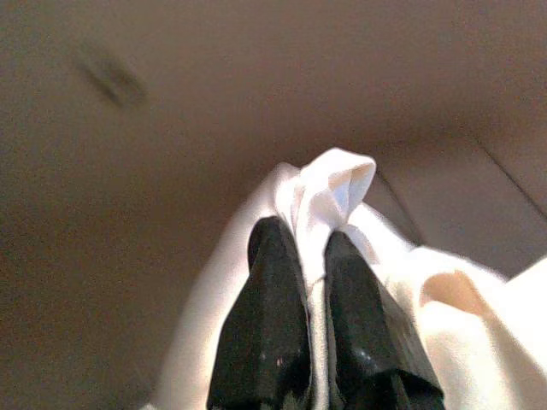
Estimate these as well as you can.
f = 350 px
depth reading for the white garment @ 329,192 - 9.3 cm
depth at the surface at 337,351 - 6.2 cm
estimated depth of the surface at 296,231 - 8.5 cm
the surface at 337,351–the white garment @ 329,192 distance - 4.3 cm
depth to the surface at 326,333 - 6.8 cm
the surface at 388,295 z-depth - 7.1 cm
